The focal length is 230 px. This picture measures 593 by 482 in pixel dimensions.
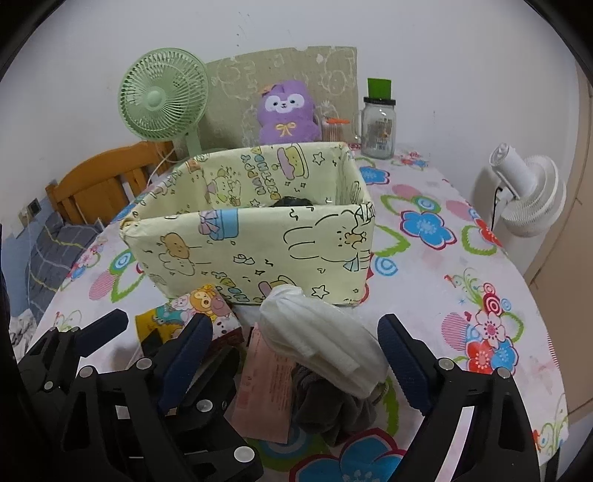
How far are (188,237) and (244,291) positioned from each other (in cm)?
6.5

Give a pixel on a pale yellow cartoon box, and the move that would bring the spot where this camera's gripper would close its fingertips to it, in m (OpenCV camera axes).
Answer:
[259, 245], offset (-0.023, -0.042, 0.016)

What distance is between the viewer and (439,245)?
23.6 centimetres

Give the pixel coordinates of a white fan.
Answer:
(526, 200)

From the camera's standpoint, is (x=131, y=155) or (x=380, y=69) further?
(x=131, y=155)

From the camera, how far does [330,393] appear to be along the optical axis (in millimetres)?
97

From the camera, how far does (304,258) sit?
0.495 ft

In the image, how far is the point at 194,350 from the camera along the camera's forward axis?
0.087 metres

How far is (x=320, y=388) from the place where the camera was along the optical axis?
10.0cm

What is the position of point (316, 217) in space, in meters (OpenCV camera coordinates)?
(0.013, -0.021, 0.129)

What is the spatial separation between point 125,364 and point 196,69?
18.96 inches

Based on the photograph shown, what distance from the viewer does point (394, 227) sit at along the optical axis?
267mm

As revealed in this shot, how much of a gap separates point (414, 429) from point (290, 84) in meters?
0.648

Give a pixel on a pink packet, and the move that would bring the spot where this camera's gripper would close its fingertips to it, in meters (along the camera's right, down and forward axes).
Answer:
(267, 386), offset (-0.020, 0.054, 0.008)

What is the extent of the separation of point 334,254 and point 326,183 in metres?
0.143

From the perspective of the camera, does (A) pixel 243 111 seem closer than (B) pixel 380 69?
No

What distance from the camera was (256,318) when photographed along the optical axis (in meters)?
0.189

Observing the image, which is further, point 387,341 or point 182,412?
point 387,341

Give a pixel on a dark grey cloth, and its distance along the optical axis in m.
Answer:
(334, 408), 0.092 m

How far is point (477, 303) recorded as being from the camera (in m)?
0.170

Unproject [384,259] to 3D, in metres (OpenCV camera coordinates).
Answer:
(0.095, 0.006, 0.228)
